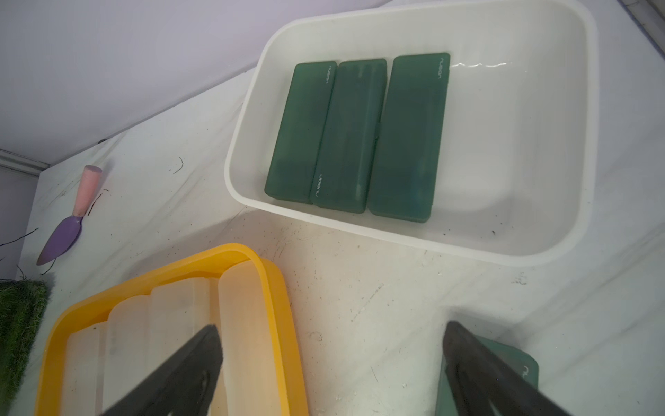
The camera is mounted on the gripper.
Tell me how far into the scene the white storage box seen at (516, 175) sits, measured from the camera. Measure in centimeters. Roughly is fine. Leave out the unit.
25
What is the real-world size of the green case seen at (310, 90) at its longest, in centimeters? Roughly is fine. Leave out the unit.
20
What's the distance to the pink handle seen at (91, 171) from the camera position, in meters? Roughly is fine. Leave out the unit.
0.45
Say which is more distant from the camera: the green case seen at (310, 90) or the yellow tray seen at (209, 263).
green case
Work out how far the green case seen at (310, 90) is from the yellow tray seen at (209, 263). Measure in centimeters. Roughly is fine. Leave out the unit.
25
